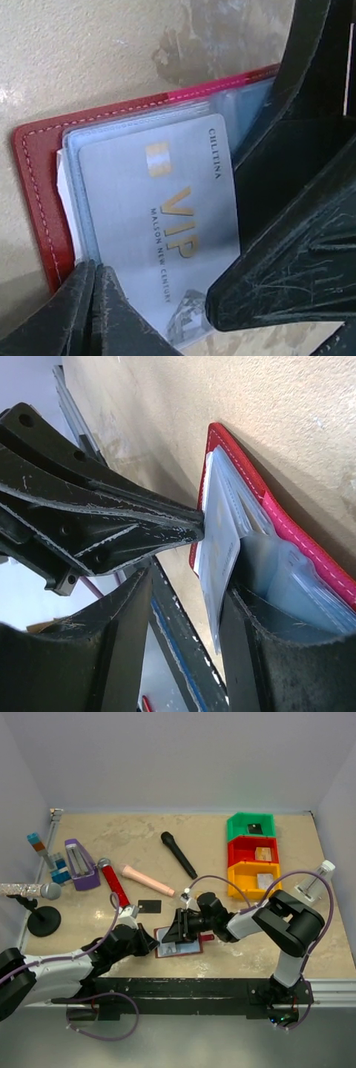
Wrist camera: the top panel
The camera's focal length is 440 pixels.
The lateral correction needed for the silver-grey credit card at pixel (166,210) is to the right.
